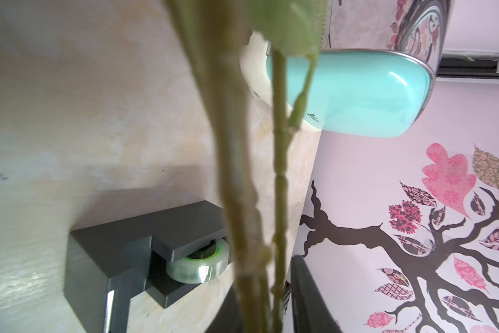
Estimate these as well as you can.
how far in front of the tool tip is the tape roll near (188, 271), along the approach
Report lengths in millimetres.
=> 26 mm.
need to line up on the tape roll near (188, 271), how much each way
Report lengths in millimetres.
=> Left: 60 mm / down: 39 mm.
